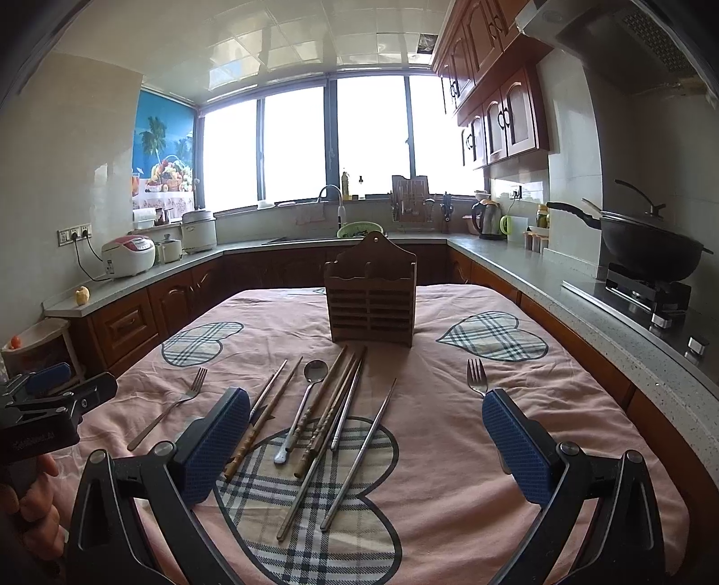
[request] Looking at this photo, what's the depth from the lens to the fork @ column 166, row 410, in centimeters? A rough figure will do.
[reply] 29 centimeters
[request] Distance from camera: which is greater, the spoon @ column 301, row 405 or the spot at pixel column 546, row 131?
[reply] The spot at pixel column 546, row 131
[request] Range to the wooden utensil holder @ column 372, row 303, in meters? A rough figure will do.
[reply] 0.42 meters
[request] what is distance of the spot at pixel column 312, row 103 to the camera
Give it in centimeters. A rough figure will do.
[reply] 176 centimeters
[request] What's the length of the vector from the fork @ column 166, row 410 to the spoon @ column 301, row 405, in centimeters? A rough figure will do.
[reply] 20 centimeters
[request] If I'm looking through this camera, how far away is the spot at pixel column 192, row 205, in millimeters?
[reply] 2005 millimeters
